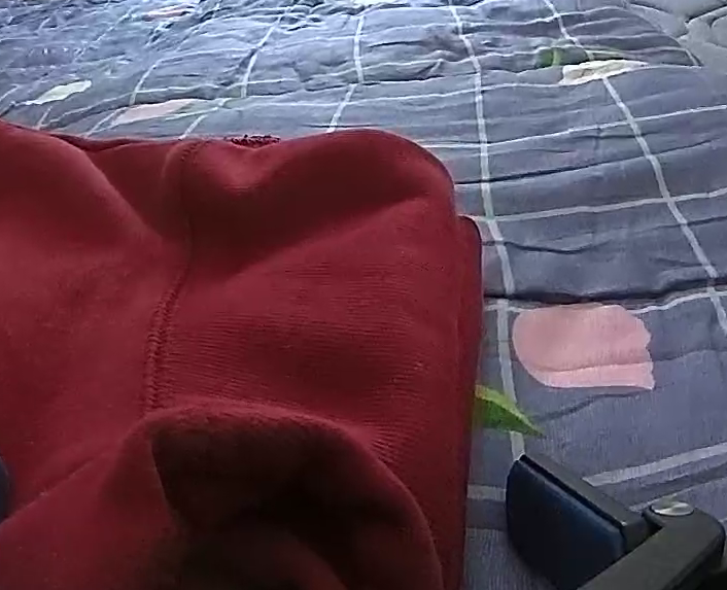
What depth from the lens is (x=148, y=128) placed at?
0.378m

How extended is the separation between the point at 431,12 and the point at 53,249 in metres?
0.397

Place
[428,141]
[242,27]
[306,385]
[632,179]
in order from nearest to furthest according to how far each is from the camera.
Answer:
[306,385] < [632,179] < [428,141] < [242,27]

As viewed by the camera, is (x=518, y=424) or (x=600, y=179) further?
(x=600, y=179)

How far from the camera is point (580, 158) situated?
29.9cm

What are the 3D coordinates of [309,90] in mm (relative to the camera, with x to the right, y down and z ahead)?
(-28, -112, 413)

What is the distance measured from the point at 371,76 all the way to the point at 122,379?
0.309 meters

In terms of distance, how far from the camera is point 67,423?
148mm

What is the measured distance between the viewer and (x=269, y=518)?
0.387 ft

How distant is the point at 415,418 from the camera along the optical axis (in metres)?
0.138

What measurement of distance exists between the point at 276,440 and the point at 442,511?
3.4 centimetres

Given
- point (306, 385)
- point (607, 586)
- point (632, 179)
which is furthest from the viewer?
point (632, 179)

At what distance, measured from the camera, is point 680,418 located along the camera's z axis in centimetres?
17.2

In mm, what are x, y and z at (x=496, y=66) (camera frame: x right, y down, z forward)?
(77, -127, 416)

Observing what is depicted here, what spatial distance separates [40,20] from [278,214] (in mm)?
780

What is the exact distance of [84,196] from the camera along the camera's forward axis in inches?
9.01

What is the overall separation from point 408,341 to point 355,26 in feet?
1.381

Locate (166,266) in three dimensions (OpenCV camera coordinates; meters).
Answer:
(-0.052, -0.008, 0.198)

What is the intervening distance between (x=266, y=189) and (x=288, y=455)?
0.355 ft

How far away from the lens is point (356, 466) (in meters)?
0.116

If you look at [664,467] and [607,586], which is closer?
[607,586]

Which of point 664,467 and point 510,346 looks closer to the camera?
point 664,467

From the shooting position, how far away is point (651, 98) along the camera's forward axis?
0.340 metres
